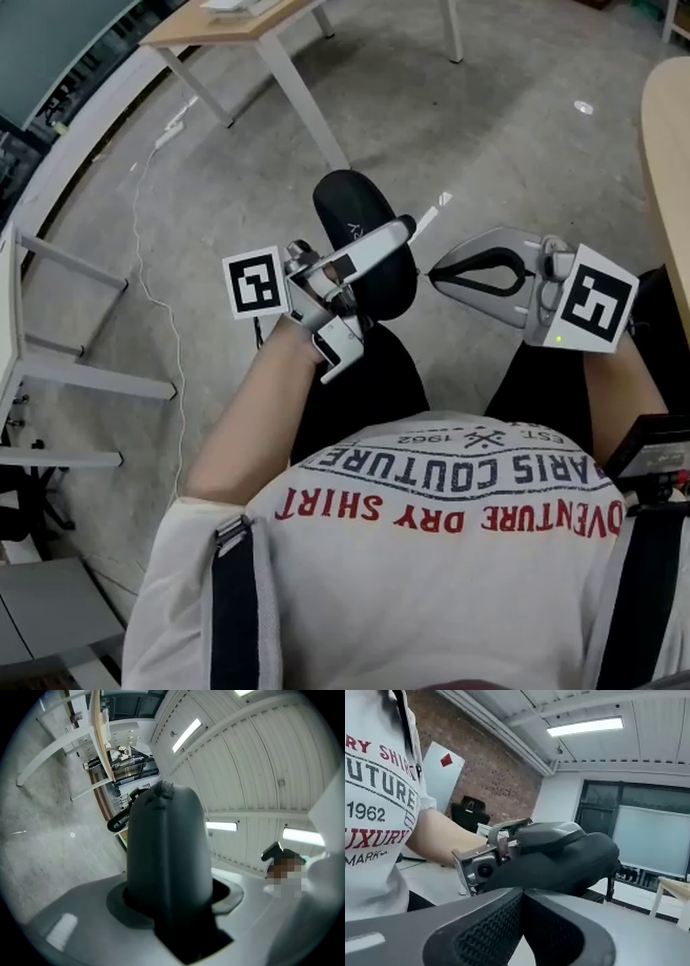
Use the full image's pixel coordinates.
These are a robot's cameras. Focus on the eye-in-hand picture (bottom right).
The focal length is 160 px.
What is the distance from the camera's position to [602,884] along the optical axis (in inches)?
95.20

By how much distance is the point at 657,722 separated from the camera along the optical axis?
56.38 inches

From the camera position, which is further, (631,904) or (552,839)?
(631,904)

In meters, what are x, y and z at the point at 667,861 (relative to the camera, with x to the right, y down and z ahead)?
(2.586, 0.670, 2.120)

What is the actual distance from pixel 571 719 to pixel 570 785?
1707 millimetres

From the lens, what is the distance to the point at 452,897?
1.405 metres

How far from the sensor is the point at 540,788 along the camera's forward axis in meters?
4.085

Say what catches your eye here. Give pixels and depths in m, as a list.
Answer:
- case [558,853]: 0.134 m

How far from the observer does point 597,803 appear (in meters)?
3.207

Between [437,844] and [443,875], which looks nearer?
[437,844]

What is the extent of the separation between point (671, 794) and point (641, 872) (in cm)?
163.8

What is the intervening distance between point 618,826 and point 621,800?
56.4 cm

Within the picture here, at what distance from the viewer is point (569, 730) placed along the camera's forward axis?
1.955 m

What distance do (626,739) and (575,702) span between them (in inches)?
49.16

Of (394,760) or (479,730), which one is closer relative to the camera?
(394,760)

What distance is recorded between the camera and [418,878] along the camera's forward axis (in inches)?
56.76

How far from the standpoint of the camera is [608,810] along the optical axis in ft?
9.861

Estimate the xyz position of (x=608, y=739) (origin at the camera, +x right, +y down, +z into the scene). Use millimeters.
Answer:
(1618, -1522, 2277)
